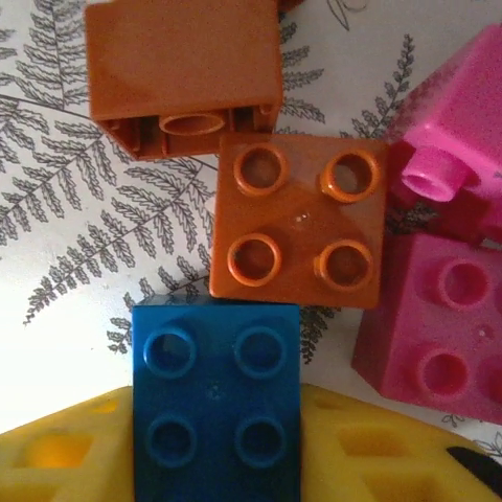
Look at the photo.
Q: Compared with panning left, does panning the camera right carry more or less chance of the bright pink plastic brick at (450, 342) blocking the middle of the view?
A: more
Q: If the bright pink plastic brick at (450, 342) and the orange lego at (298, 234) were swept leftward together in the camera's view, which of the orange lego at (298, 234) or the bright pink plastic brick at (450, 342) would be at the back, liable to be bumped from behind?
A: the bright pink plastic brick
Q: In standard image coordinates, where y grows downward, which of the orange lego at (298, 234) or the blue lego at (218, 361) has the smaller y value?
A: the orange lego
Q: To drag a cursor across this photo from the pink lego at (469, 126) to the blue lego at (218, 361), which way would you move the mouse, left or right?
A: left
Q: To find the orange lego at (298, 234) in the image after spotting the pink lego at (469, 126), should I look left or right?
A: left
